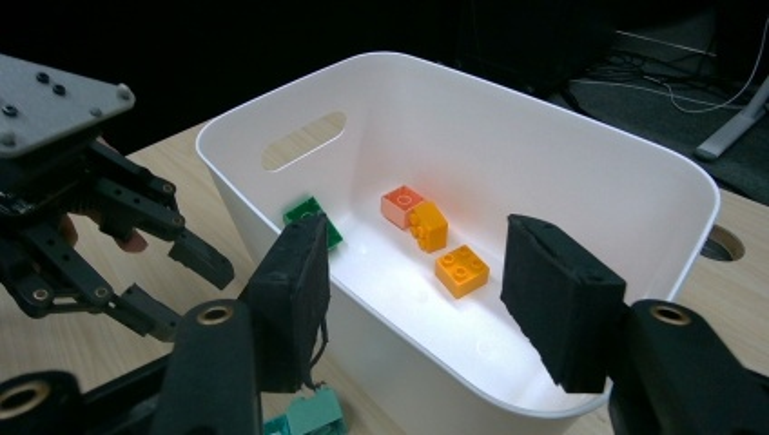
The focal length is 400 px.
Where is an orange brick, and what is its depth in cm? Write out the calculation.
Location: (459, 267)
Endpoints: (441, 281), (482, 261)
Span in pixels = sqrt((482 - 441)^2 + (281 - 261)^2) = 46 px
True span ≈ 3.6 cm
Distance = focal length * true span / span in pixels = 400 * 3.6 / 46 = 31.3 cm
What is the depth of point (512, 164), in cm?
29.4
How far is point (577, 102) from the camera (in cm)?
173.2
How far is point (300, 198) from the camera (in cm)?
34.0
